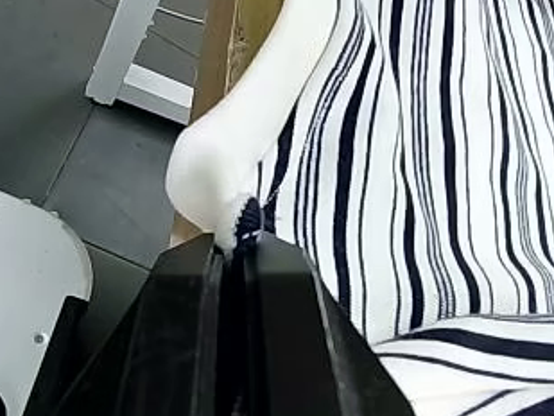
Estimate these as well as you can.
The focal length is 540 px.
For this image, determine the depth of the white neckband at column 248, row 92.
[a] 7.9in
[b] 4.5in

[b]

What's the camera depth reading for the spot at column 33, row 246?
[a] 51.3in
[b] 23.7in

[b]

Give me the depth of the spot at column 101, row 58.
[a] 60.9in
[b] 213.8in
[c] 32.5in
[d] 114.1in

[c]

